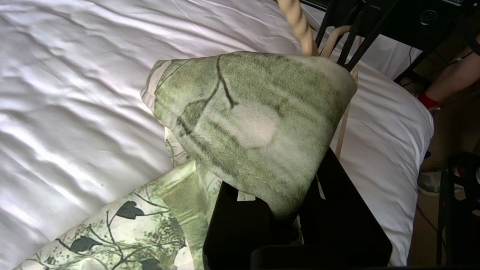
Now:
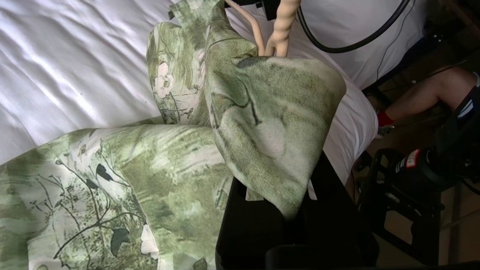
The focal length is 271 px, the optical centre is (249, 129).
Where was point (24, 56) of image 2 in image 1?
[37, 157]
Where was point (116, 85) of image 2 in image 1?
[137, 162]
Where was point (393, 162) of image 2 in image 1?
[471, 168]
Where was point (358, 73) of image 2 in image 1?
[388, 62]
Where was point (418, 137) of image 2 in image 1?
[469, 112]
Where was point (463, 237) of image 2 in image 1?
out of view
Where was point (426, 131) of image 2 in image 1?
[476, 102]
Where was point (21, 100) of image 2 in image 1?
[40, 210]
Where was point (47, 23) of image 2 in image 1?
[55, 113]
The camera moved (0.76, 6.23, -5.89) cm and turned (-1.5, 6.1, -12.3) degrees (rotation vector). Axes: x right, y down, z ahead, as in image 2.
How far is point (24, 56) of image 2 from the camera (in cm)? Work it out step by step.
In image 1: (37, 157)
Lens distortion: small
With the camera's turn undone = (37, 157) rotated by (1.5, -6.1, 12.3) degrees = (-14, 99)
Disparity in y = 99 − 56 = 43 px
Pixels from centre = 99 − 129 = -30 px
Depth = (focal length × move down − pixels from centre × move ahead) ÷ disparity = (271 × 6.23 − (-30) × (-5.89)) ÷ 43 = (1688.33 − 176.7) ÷ 43 = 1511.63 ÷ 43 = 35.2 cm
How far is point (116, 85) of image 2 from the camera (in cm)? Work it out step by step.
In image 1: (137, 162)
Lens distortion: small
With the camera's turn undone = (137, 162) rotated by (1.5, -6.1, 12.3) degrees = (98, 127)
Disparity in y = 127 − 85 = 42 px
Pixels from centre = 127 − 129 = -2 px
Depth = (focal length × move down − pixels from centre × move ahead) ÷ disparity = (271 × 6.23 − (-2) × (-5.89)) ÷ 42 = (1688.33 − 11.78) ÷ 42 = 1676.55 ÷ 42 = 39.9 cm
